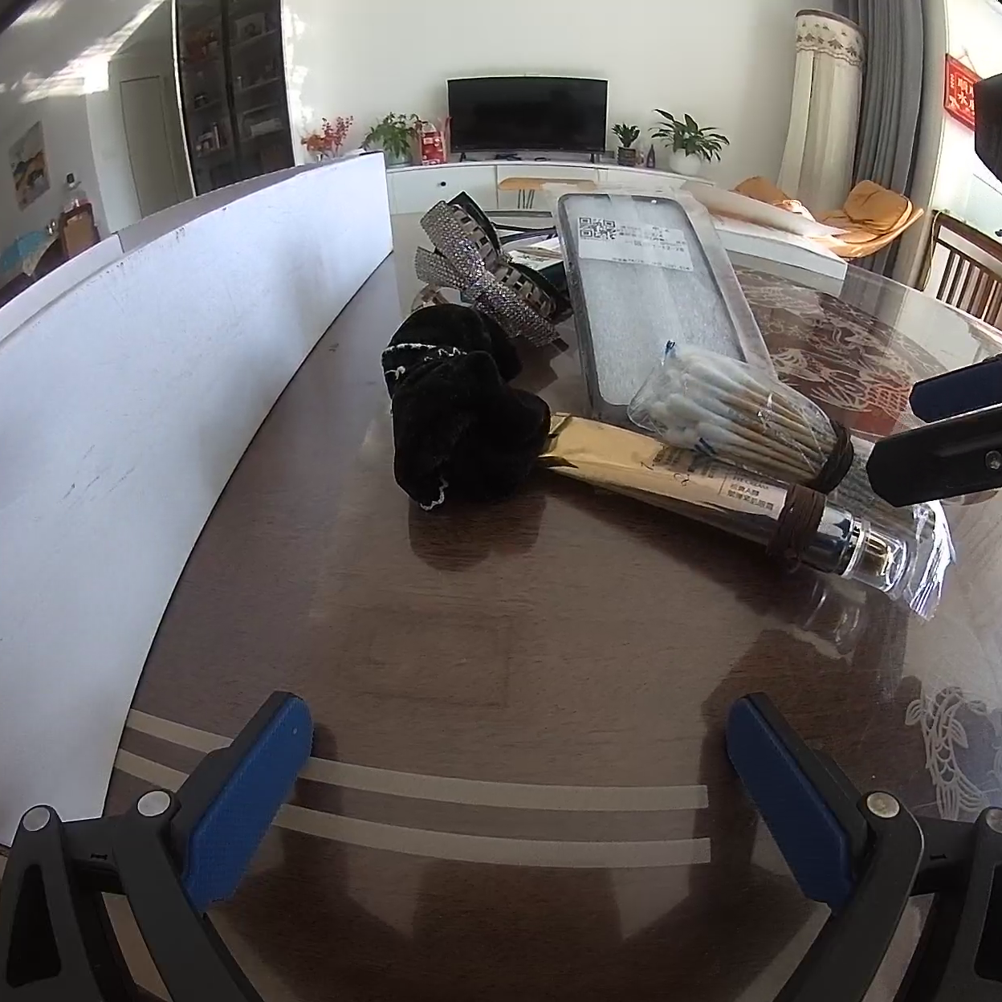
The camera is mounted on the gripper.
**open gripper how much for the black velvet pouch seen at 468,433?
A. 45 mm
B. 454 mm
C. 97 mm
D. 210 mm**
A. 45 mm

